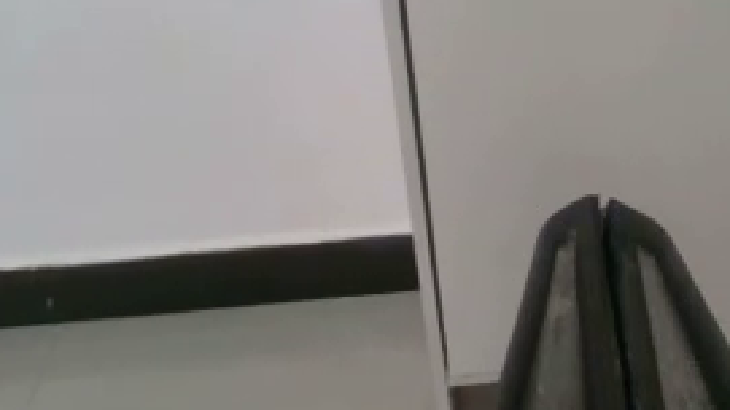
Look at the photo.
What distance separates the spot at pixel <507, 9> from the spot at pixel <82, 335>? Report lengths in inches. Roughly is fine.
26
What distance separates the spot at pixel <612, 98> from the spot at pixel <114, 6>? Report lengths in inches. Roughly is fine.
18
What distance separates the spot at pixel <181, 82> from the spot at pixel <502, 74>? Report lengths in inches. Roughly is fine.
16
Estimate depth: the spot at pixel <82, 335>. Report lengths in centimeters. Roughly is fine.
98
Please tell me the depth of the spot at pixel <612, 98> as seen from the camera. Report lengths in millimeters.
536
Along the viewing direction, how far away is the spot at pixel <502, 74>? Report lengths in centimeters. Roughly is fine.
53
